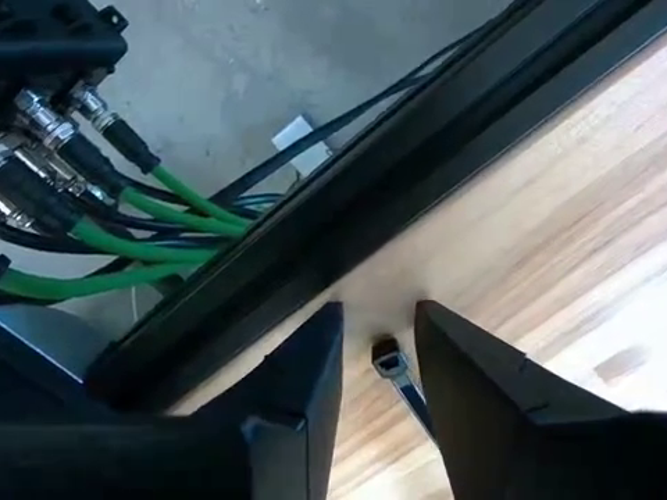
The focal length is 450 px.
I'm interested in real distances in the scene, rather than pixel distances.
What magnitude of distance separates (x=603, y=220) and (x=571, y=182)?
1.4 centimetres

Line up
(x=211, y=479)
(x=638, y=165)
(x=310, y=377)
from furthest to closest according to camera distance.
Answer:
(x=638, y=165) > (x=310, y=377) > (x=211, y=479)

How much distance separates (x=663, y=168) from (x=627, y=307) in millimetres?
40

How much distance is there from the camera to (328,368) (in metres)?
0.07

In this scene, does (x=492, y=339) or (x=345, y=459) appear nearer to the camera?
(x=492, y=339)

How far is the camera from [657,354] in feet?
0.42

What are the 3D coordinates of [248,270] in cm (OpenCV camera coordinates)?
(-2.1, 0.5, 11.1)

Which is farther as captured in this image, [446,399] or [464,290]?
[464,290]

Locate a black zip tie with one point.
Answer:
[384,360]

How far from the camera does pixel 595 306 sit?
119 millimetres

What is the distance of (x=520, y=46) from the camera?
86 mm

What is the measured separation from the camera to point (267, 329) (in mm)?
123

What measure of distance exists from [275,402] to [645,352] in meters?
0.12

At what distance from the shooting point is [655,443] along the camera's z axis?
0.04 metres

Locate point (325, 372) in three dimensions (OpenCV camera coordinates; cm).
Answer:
(-0.1, 1.9, 7.2)

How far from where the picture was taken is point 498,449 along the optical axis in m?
0.06

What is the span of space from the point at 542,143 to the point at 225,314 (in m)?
0.09

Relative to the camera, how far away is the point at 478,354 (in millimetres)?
75
